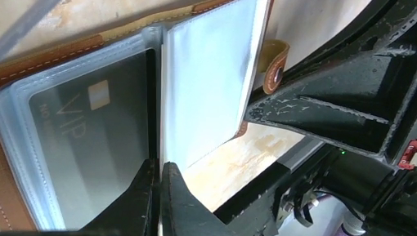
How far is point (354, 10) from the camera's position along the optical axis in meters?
0.290

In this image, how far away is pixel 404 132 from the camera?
19.6 centimetres

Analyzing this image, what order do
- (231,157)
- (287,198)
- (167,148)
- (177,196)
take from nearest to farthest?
(177,196)
(167,148)
(231,157)
(287,198)

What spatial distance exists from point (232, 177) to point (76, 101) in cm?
18.1

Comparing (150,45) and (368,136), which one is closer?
(150,45)

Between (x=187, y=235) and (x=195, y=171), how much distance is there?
0.537ft

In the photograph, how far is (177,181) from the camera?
0.381 feet

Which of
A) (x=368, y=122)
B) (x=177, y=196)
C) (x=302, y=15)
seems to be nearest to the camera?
(x=177, y=196)

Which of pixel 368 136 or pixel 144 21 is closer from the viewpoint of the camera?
pixel 144 21

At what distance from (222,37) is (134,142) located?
0.212ft

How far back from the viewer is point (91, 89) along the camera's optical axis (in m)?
0.130

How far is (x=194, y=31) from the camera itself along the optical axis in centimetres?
15.3

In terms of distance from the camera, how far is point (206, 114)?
194 millimetres

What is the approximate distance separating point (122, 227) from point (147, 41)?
0.084 meters

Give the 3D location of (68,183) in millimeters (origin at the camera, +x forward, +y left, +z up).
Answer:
(144, 60, -28)

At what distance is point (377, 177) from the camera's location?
0.392m

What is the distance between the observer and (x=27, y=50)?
110 mm

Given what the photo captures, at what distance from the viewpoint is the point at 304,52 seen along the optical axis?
0.265 meters

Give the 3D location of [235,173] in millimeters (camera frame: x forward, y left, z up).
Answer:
(286, -20, -44)

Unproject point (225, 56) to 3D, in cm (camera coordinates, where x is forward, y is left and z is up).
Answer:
(17.9, -0.8, 3.0)

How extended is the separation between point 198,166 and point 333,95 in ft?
0.302

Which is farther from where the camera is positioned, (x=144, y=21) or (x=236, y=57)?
(x=236, y=57)

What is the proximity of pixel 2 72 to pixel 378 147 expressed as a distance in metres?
0.193
